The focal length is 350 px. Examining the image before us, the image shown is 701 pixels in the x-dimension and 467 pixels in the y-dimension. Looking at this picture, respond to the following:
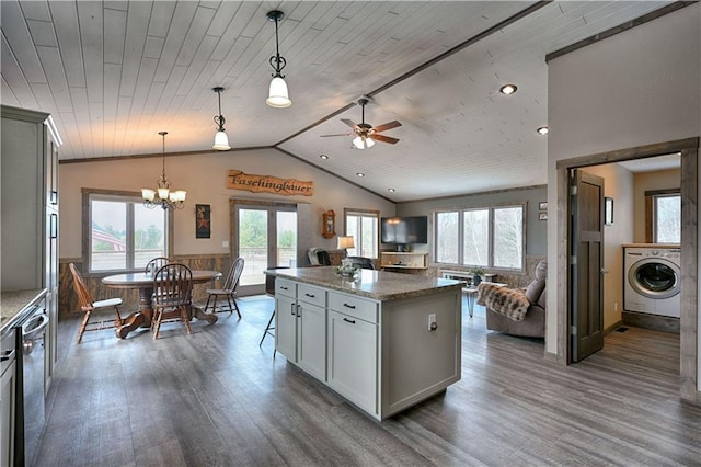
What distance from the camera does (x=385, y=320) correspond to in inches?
94.2

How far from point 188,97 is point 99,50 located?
1313mm

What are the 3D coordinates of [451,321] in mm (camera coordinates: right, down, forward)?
(826, 719, 2895)

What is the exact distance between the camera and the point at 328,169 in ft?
28.8

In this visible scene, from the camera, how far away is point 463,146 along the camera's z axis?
6086mm

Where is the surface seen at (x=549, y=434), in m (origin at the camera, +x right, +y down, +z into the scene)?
(1.30, 1.31, 2.32)

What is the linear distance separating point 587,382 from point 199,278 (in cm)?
455

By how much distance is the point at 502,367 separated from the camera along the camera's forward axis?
3.49 metres

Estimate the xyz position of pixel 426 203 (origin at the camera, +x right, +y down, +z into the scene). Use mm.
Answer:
(2071, -820, 9656)

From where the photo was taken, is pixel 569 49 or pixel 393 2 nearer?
pixel 393 2

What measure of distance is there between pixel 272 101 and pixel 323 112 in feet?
10.6

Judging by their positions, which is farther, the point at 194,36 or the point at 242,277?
the point at 242,277

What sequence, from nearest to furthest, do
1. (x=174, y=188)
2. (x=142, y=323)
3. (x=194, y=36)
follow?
(x=194, y=36) < (x=142, y=323) < (x=174, y=188)

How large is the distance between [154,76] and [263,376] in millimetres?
2841

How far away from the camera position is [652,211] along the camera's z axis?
224 inches

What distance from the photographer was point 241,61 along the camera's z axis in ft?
10.3

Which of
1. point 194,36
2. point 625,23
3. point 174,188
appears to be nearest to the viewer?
point 194,36

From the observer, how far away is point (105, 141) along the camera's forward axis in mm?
4996

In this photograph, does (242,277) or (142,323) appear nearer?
(142,323)

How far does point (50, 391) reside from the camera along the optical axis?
2.92 meters

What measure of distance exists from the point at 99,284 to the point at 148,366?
11.0 ft

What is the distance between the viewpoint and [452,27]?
3.14 metres

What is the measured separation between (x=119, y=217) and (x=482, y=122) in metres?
6.22
